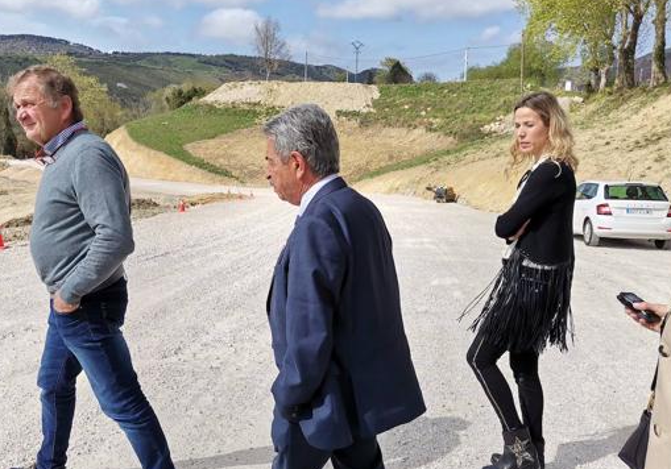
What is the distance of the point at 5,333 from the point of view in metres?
5.57

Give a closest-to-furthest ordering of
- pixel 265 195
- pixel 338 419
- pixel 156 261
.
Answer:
pixel 338 419
pixel 156 261
pixel 265 195

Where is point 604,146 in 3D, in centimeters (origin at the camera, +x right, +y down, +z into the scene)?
(1044, -342, 2285)

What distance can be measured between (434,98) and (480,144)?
25.2 m

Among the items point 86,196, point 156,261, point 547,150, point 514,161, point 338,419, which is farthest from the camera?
point 156,261

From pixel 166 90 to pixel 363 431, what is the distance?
78.2 meters

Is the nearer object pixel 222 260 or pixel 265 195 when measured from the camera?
pixel 222 260

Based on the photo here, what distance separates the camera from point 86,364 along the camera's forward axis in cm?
271

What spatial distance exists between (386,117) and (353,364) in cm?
5224

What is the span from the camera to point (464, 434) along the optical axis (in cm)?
385

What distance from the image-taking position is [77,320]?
2687 millimetres

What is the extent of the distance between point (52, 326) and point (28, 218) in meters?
13.6

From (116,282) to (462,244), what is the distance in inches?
375

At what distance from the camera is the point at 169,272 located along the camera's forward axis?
8.54 meters

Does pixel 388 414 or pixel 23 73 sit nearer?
pixel 388 414

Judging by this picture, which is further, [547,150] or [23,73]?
[547,150]

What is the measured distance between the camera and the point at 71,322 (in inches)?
106

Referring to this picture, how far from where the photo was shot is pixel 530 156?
336 centimetres

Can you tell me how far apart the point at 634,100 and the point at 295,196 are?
96.2 ft

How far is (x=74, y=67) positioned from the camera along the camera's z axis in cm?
6655

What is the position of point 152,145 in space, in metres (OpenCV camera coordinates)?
(-15.40, -7.47, 48.10)

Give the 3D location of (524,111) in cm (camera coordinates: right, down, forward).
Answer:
(104, -68, 324)

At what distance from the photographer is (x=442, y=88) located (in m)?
61.1
